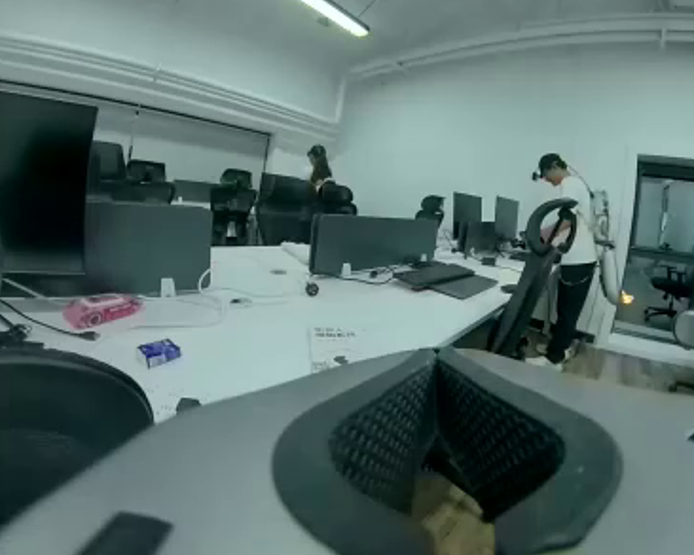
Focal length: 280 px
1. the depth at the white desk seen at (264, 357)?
Depth: 62.1 cm.
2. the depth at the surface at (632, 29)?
Depth: 94.7 cm.
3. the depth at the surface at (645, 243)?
Depth: 169.3 cm.
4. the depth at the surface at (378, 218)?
Depth: 125.0 cm.
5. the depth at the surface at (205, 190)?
Depth: 345.1 cm.
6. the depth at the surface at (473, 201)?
Depth: 211.1 cm.
